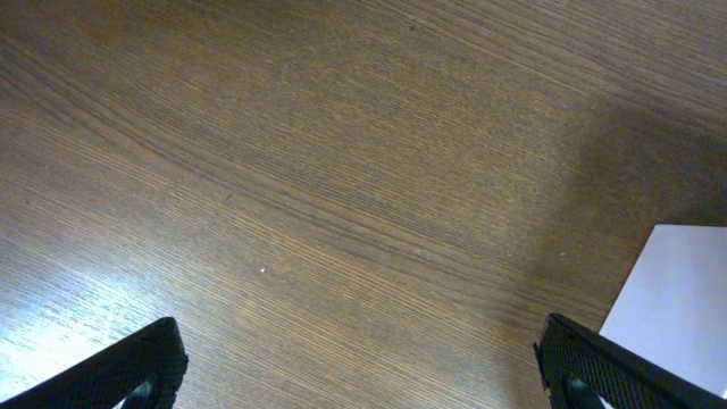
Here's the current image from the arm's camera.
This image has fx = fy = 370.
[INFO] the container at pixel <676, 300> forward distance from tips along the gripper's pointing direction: 91 millimetres.
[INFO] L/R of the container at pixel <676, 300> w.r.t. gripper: Right.
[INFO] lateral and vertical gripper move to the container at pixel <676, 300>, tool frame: Right 177 millimetres, then down 67 millimetres.
